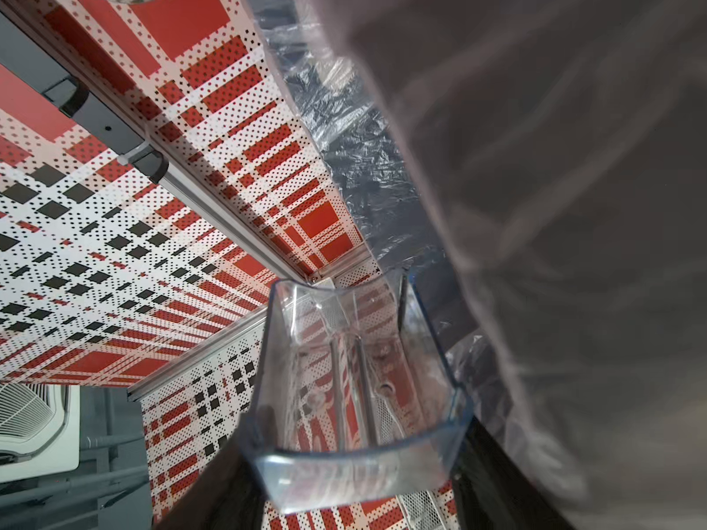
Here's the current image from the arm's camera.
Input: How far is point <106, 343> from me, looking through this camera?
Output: 56.7 cm
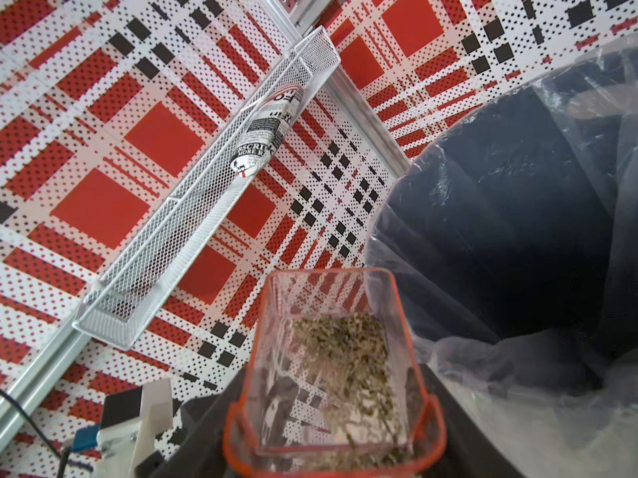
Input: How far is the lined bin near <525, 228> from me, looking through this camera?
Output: 26.4 cm
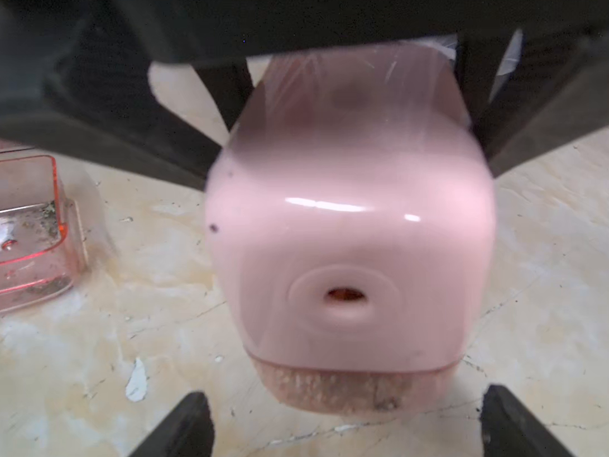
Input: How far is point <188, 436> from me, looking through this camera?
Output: 8.8 cm
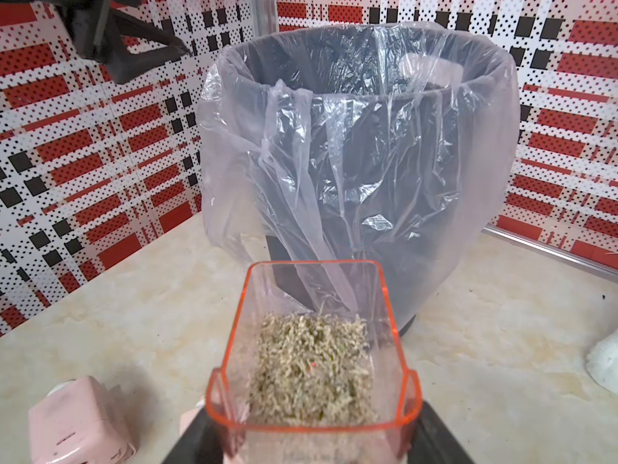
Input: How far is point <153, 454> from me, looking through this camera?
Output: 32.0 cm
